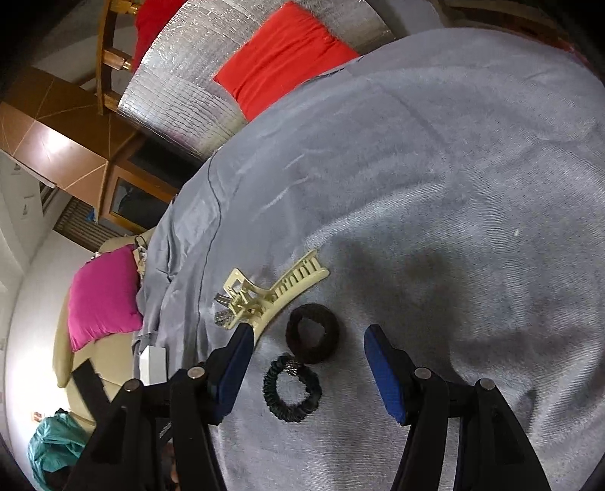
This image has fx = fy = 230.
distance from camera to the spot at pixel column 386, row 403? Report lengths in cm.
7.7 cm.

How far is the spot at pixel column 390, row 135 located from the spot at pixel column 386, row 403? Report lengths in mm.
235 mm.

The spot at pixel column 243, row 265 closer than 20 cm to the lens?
Nope.

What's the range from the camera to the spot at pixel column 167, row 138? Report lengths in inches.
31.7 in.

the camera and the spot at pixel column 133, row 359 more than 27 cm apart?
Yep.

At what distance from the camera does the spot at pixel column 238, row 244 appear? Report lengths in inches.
13.8 in.

